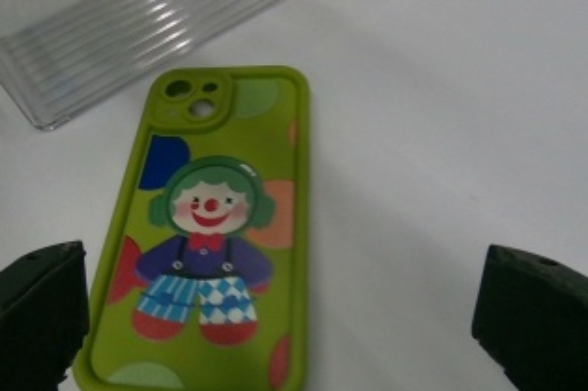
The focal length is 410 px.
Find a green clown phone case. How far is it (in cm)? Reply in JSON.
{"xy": [193, 350], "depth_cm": 13.0}
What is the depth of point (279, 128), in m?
0.17
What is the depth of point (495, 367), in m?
0.13
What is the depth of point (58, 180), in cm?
18.8
